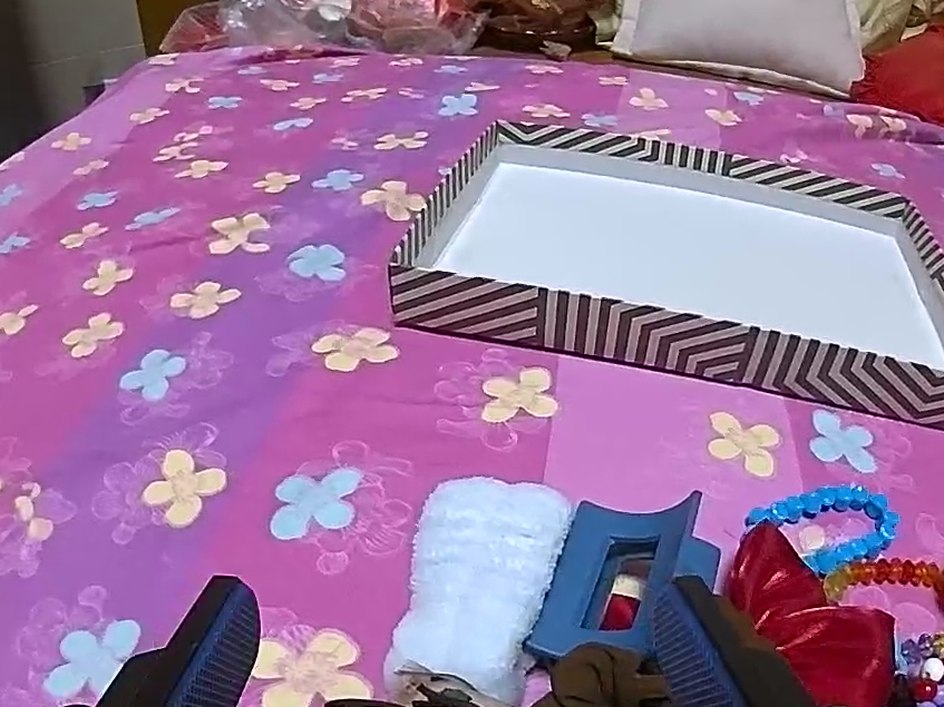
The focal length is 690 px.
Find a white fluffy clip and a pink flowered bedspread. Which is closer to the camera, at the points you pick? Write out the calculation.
White fluffy clip: at (489, 541), depth ~ 21.0 cm
Pink flowered bedspread: at (143, 380), depth ~ 33.4 cm
Comparison: 21.0 < 33.4
Closer to the camera: white fluffy clip
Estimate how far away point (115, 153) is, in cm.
59.1
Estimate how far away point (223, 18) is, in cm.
80.1
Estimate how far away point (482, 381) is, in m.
0.33
